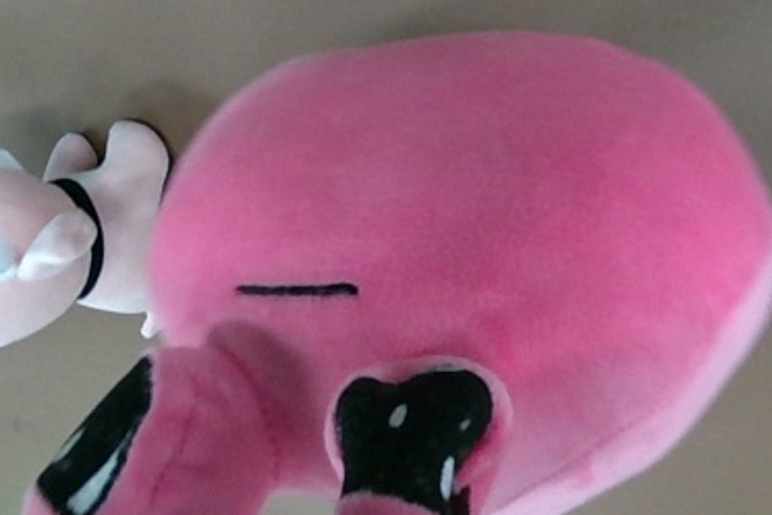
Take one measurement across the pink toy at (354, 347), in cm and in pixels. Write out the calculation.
True span ≈ 13.1 cm
Endpoints: (153, 256), (633, 473)
Span in the image = √((633 − 153)² + (473 − 256)²) = 527 px
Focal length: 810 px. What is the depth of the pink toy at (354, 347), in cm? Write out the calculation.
Distance = focal length × true span / span in the image = 810 × 13.1 / 527 = 20.1 cm
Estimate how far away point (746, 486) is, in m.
0.524
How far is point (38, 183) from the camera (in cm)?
43.6
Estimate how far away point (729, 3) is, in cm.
38.5
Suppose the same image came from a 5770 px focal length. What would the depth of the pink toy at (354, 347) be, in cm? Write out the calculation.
Distance = focal length × true span / span in the image = 5770 × 13.1 / 527 = 143.4 cm
